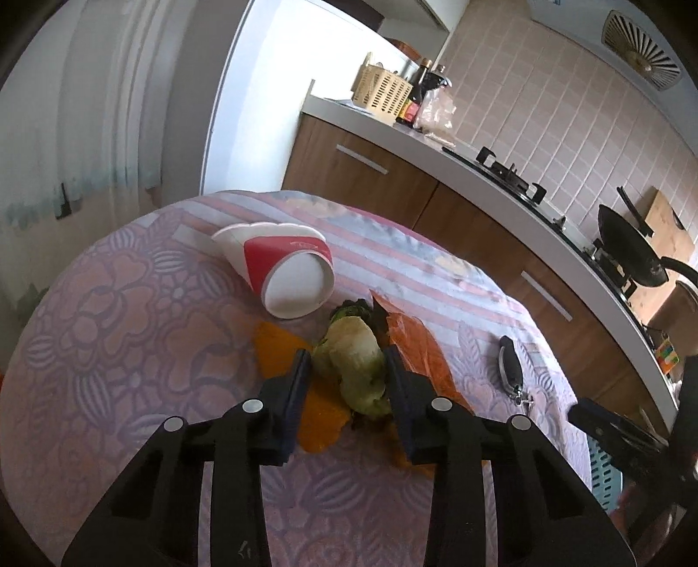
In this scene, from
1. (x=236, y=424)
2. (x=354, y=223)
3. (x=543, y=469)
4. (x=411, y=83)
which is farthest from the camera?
(x=411, y=83)

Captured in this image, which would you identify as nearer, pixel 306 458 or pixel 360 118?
pixel 306 458

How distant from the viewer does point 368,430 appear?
0.15m

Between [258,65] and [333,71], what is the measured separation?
0.23 metres

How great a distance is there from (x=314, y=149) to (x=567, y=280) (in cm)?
63.1

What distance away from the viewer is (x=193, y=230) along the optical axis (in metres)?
0.19

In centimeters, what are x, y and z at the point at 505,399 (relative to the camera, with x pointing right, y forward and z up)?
(14.8, 20.9, -10.5)

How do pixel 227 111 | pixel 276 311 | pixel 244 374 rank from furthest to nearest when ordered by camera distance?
pixel 227 111, pixel 276 311, pixel 244 374

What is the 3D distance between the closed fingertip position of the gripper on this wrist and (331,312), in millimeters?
62

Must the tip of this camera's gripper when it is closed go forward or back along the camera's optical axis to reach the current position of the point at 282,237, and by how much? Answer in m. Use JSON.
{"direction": "forward", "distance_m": 0.059}

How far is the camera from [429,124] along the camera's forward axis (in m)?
0.79

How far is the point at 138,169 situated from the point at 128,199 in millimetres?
108

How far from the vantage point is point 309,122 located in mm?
579

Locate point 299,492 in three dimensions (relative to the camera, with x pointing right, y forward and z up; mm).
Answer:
(-25, 106, -103)

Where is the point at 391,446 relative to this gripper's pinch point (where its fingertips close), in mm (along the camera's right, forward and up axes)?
(26, 13, -62)

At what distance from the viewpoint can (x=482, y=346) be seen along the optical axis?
0.814ft

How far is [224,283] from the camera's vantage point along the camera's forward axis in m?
0.18

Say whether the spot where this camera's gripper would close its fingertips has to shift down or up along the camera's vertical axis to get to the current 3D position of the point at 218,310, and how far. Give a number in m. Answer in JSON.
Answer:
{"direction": "up", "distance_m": 0.021}

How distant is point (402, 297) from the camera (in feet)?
0.81

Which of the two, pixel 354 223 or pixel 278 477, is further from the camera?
pixel 354 223

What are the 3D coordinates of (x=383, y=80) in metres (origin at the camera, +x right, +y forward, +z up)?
(0.094, 0.576, 0.576)

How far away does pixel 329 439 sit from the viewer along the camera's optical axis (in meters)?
0.12

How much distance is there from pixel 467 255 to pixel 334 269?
35.6cm

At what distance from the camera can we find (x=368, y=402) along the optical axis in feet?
0.35

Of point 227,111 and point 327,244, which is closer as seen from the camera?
point 327,244

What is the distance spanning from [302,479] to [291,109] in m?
0.69

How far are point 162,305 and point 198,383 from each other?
0.194ft
